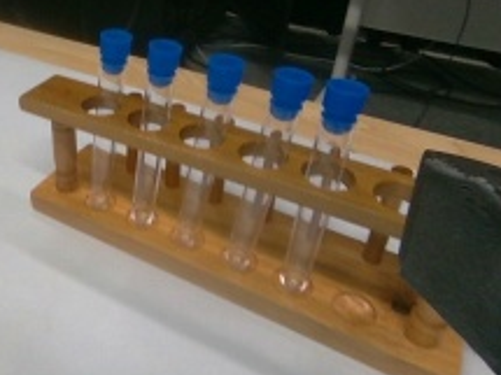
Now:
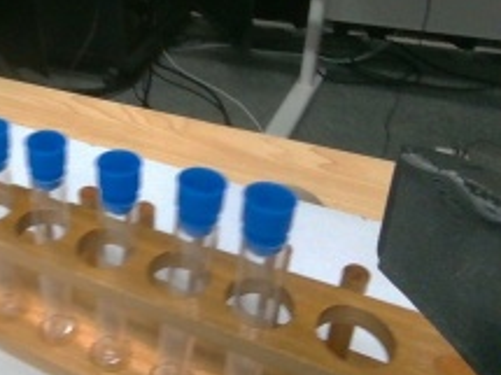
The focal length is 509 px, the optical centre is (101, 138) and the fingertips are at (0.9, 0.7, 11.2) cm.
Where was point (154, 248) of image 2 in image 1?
[242, 138]
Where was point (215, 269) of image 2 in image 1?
[292, 153]
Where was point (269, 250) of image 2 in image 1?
[342, 127]
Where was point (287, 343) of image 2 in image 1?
[350, 199]
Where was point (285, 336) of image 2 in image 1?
[348, 196]
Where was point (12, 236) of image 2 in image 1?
[125, 125]
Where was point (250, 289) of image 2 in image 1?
[318, 171]
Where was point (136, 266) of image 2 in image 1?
[227, 150]
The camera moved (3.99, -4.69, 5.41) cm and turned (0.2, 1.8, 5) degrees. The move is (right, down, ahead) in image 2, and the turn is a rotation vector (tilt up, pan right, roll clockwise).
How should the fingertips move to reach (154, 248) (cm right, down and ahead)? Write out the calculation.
In image 1: (242, 138)
Lens distortion: small
Without the rotation = (242, 138) rotated by (-0.2, -1.8, -5) degrees = (224, 128)
Disparity in y = 128 - 248 = -120 px
Pixels from centre = 128 - 138 = -10 px
Depth = (focal length * move down - pixels from centre * move ahead) / disparity = (509 * (-4.69) - (-10) * 5.41) / (-120) = (-2387.21 - (-54.1)) / (-120) = -2333.11 / (-120) = 19.4 cm
Right of the camera = (x - centre x) * depth / focal length = (154 - 101) * 19.4 / 509 = 2.0 cm
Down from the camera = (y - centre y) * depth / focal length = (248 - 138) * 19.4 / 509 = 4.2 cm
Offset = (right, down, depth) - fingertips = (2.0, 4.2, 19.4) - (0.9, 0.7, 11.2) = (1.1, 3.5, 8.2) cm
Between the fingers? no
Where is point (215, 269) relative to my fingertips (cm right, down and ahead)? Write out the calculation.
In image 1: (292, 153)
Lens distortion: small
Without the rotation = (292, 153) rotated by (-0.2, -1.8, -5) degrees = (275, 139)
Disparity in y = 139 - 269 = -130 px
Pixels from centre = 139 - 138 = 1 px
Depth = (focal length * move down - pixels from centre * move ahead) / disparity = (509 * (-4.69) - 1 * 5.41) / (-130) = (-2387.21 - 5.41) / (-130) = -2392.62 / (-130) = 18.4 cm
Right of the camera = (x - centre x) * depth / focal length = (215 - 101) * 18.4 / 509 = 4.1 cm
Down from the camera = (y - centre y) * depth / focal length = (269 - 138) * 18.4 / 509 = 4.7 cm
Offset = (right, down, depth) - fingertips = (4.1, 4.7, 18.4) - (0.9, 0.7, 11.2) = (3.2, 4.0, 7.2) cm
Between the fingers? no
